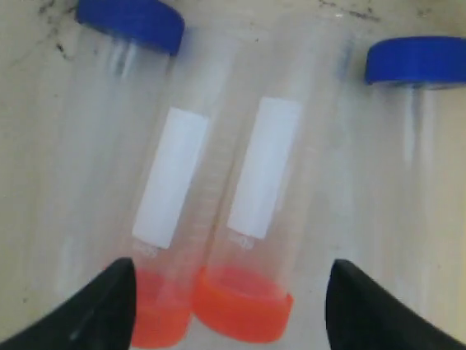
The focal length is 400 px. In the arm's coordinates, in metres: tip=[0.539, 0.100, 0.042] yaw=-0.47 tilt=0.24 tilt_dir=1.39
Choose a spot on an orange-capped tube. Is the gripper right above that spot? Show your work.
Orange-capped tube: at (243, 300)
Where the gripper would land: (239, 254)
Error right in the picture ≈ 0.002 m
Error up in the picture ≈ -0.009 m
Picture right, in the arm's axes = (cos(yaw), sin(yaw)) = (cos(-0.47), sin(-0.47)) = (0.892, -0.453)
Picture up, in the arm's axes = (-sin(yaw), cos(yaw)) = (0.453, 0.892)
Move = error right · picture right + error up · picture up = 0.002 · (0.892, -0.453) + (-0.009) · (0.453, 0.892) = (-0.002, -0.009) m
Target = tip + move = (0.539, 0.100) + (-0.002, -0.009) = (0.537, 0.091) m
Distance to move = √((-0.002)² + (-0.009)²) = 0.009 m
Lined up (within 0.02 m)? 0.009 < 0.02, so yes
